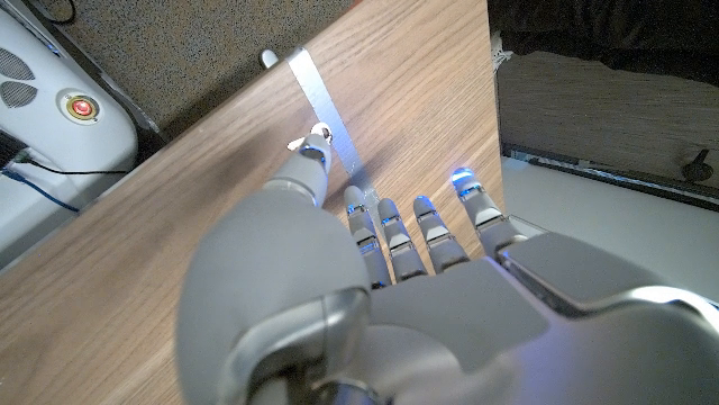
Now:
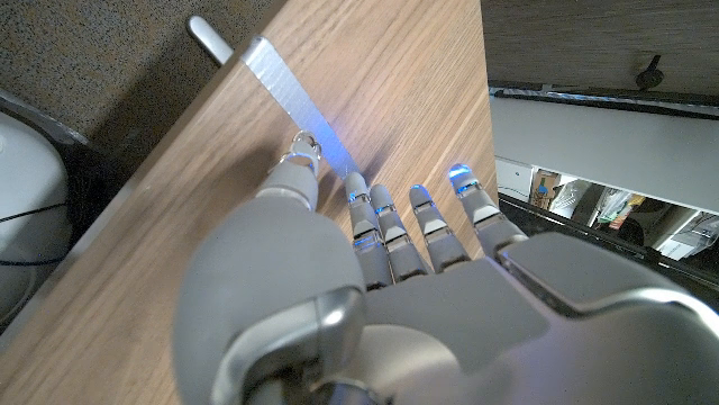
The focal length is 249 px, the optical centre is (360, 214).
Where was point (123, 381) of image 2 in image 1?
[141, 279]
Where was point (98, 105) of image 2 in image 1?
[176, 104]
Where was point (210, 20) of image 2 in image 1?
[279, 55]
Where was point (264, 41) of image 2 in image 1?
[305, 51]
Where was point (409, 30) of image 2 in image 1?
[422, 68]
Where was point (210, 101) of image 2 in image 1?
[257, 83]
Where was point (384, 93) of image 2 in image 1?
[395, 112]
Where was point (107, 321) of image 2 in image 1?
[146, 222]
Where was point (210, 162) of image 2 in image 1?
[247, 126]
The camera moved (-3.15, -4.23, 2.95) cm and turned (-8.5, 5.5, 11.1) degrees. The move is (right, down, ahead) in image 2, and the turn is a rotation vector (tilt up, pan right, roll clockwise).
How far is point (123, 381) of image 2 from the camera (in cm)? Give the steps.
In image 1: (141, 279)
Lens distortion: small, but non-square pixels can throw off triangulation
Depth ~ 15.3 cm
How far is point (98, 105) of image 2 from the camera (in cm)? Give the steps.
In image 1: (176, 104)
Lens distortion: small, but non-square pixels can throw off triangulation
Depth ~ 70.3 cm
